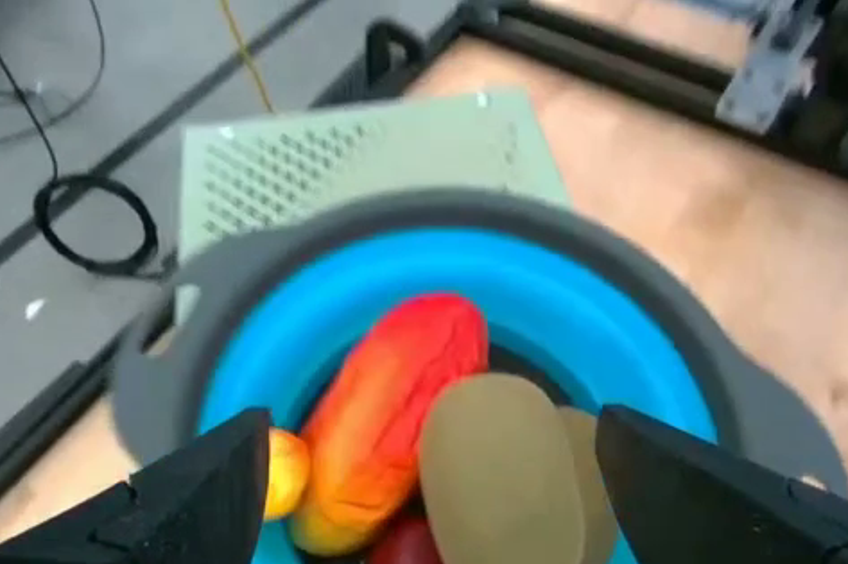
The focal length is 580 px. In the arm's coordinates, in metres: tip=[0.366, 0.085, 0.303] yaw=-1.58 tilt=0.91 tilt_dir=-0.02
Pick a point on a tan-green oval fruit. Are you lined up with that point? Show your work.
Tan-green oval fruit: pixel (510, 487)
Where the gripper would land, going straight down: (406, 545)
Error right in the picture ≈ 0.028 m
Error up in the picture ≈ 0.005 m
Picture right, in the arm's axes = (cos(yaw), sin(yaw)) = (cos(-1.58), sin(-1.58)) = (-0.009, -1.000)
Picture up, in the arm's axes = (-sin(yaw), cos(yaw)) = (1.000, -0.009)
Move = error right * picture right + error up * picture up = 0.028 * (-0.009, -1.000) + 0.005 * (1.000, -0.009) = (0.005, -0.028) m
New position = tip + move = (0.366, 0.085) + (0.005, -0.028) = (0.371, 0.057) m
Distance to move = sqrt(0.005^2 + (-0.028)^2) = 0.028 m
Lined up (within 0.02 m)? 0.028 >= 0.02, so no
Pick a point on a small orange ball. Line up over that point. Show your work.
Small orange ball: pixel (287, 444)
Where the gripper would land, going straight down: (406, 545)
Error right in the picture ≈ -0.041 m
Error up in the picture ≈ 0.031 m
Picture right, in the arm's axes = (cos(yaw), sin(yaw)) = (cos(-1.58), sin(-1.58)) = (-0.009, -1.000)
Picture up, in the arm's axes = (-sin(yaw), cos(yaw)) = (1.000, -0.009)
Move = error right * picture right + error up * picture up = -0.041 * (-0.009, -1.000) + 0.031 * (1.000, -0.009) = (0.031, 0.041) m
New position = tip + move = (0.366, 0.085) + (0.031, 0.041) = (0.397, 0.126) m
Distance to move = sqrt(0.031^2 + 0.041^2) = 0.051 m
Lined up before the move (within 0.02 m)? 0.051 >= 0.02, so no
